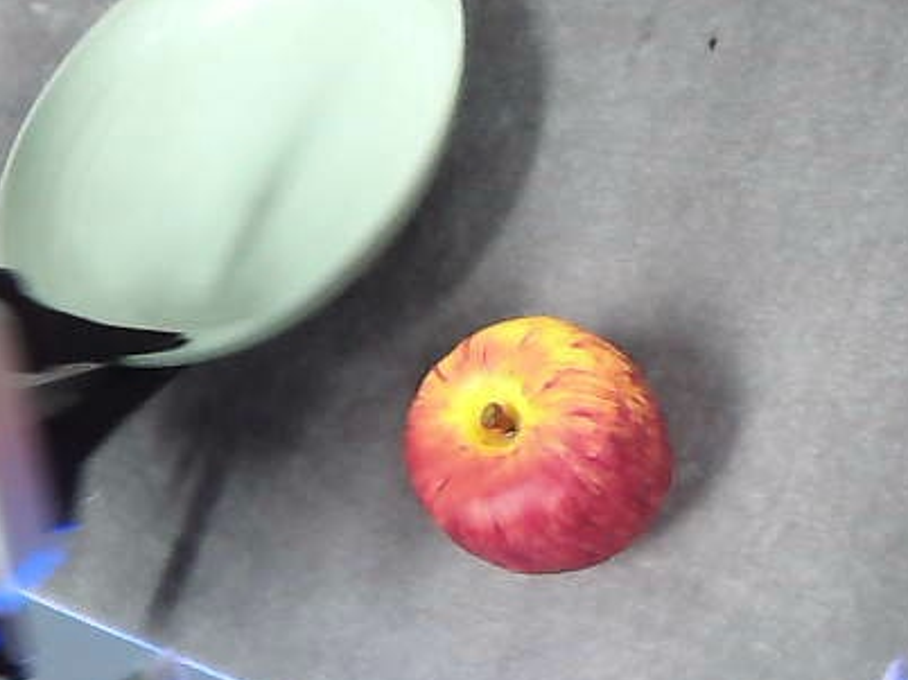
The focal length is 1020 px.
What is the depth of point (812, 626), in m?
0.29
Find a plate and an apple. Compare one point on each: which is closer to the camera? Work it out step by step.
Plate: pixel (229, 150), depth ≈ 40.7 cm
Apple: pixel (538, 443), depth ≈ 26.0 cm
Comparison: 26.0 < 40.7
Answer: apple
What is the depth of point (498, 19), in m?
0.38
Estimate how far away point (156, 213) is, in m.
0.41
